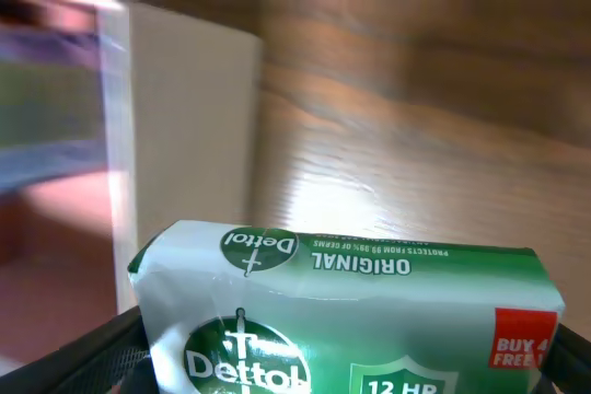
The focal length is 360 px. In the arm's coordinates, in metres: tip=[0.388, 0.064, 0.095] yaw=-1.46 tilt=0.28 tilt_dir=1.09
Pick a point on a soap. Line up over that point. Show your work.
Soap: pixel (350, 317)
Spot straight below the gripper: (382, 207)
Offset right in the picture: about 0.009 m (measured in the arm's xy plane; from this camera angle, the point appears left of the landing spot)
Offset up in the picture: about 0.021 m (measured in the arm's xy plane; from this camera angle, the point appears below the landing spot)
Picture right, in the arm's axes = (cos(yaw), sin(yaw)) = (cos(-1.46), sin(-1.46)) = (0.111, -0.994)
Picture up, in the arm's axes = (-sin(yaw), cos(yaw)) = (0.994, 0.111)
Move = offset right * picture right + offset up * picture up = 0.009 * (0.111, -0.994) + 0.021 * (0.994, 0.111) = (0.022, -0.007) m
Target = tip + move = (0.388, 0.064) + (0.022, -0.007) = (0.410, 0.057) m
Distance to move = sqrt(0.022^2 + (-0.007)^2) = 0.023 m
Lined up already (within 0.02 m)? 0.023 >= 0.02, so no
